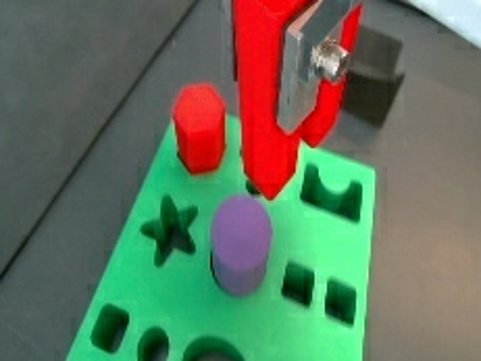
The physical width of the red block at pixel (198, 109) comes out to 4.5 cm.
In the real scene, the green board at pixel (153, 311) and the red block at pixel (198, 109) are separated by 14.2 cm, point to point.
